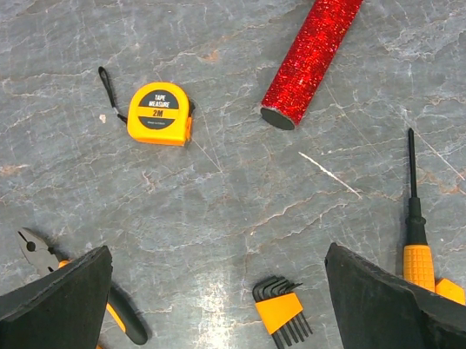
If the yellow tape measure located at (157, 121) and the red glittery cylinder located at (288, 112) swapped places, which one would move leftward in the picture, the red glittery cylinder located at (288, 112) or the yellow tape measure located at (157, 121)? the red glittery cylinder
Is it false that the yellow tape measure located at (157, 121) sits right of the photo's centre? yes
